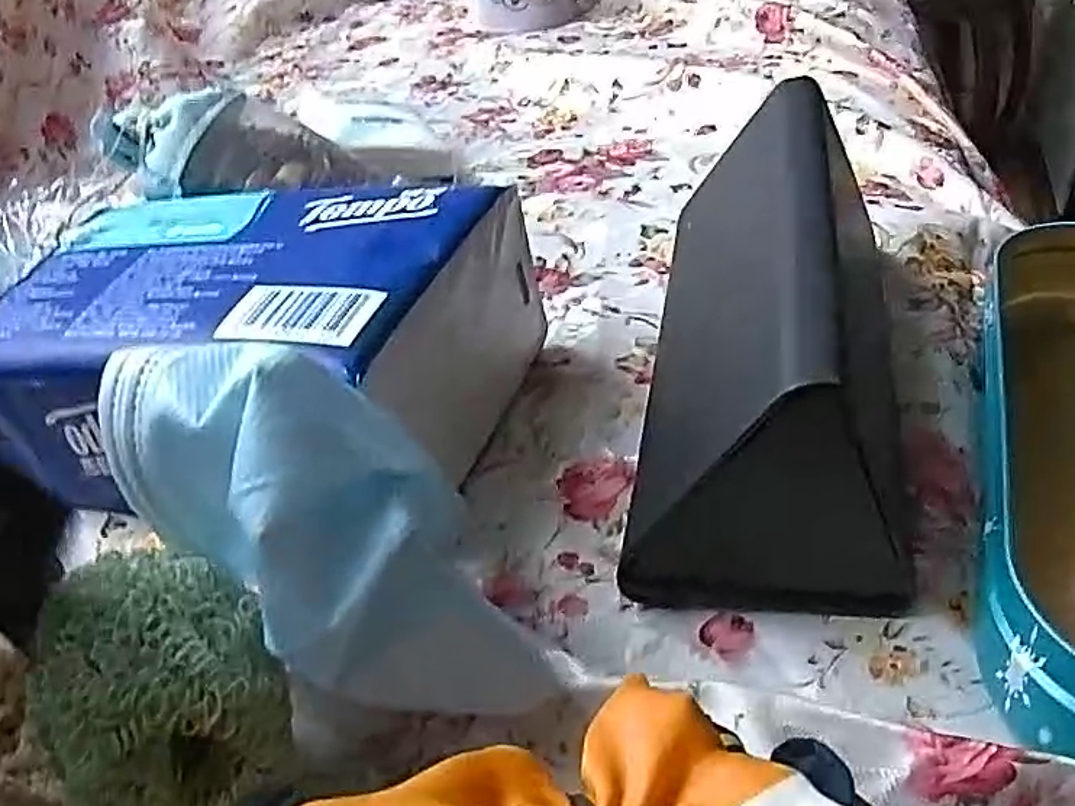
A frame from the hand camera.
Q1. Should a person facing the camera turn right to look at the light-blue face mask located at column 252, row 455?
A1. Yes

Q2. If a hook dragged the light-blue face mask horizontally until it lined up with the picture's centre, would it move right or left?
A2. Right

